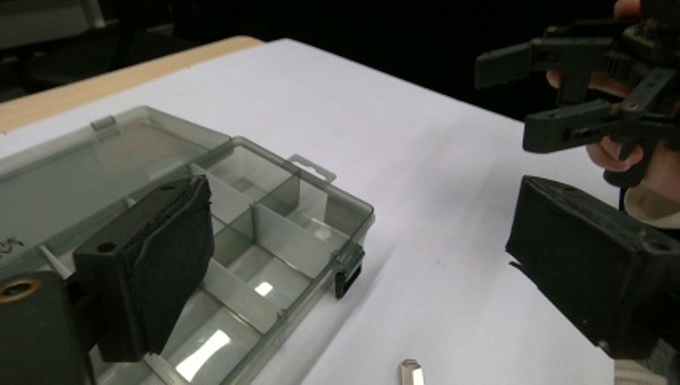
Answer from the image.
* **depth order the spot at pixel <645, 132> vs the spot at pixel <321, 183> - farther:** The spot at pixel <321, 183>.
* **measured depth of the spot at pixel <542, 350>:** 222 mm.
* **farthest of the spot at pixel <177, 146> and the spot at pixel <493, 121>:** The spot at pixel <493, 121>.
* **depth reading for the spot at pixel <58, 180>:** 273 mm.
* **the spot at pixel <412, 206> depth:** 309 mm.
